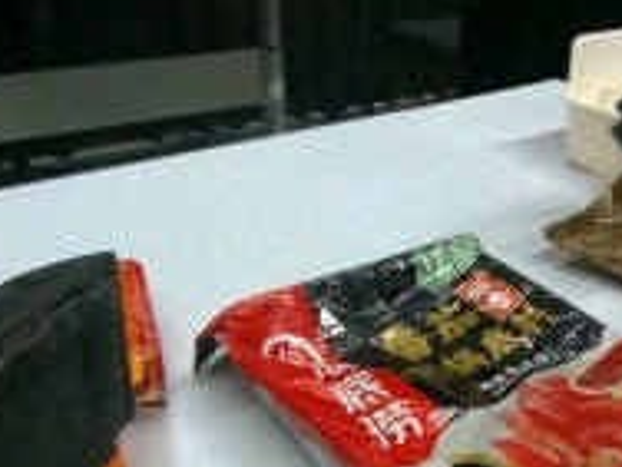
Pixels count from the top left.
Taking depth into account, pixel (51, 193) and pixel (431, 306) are 28.1 cm apart.
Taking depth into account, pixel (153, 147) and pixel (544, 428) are 221.5 cm apart.
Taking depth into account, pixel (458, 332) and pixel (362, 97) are 250.4 cm apart.
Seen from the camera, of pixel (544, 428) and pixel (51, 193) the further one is pixel (51, 193).
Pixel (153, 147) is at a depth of 235.1 cm.
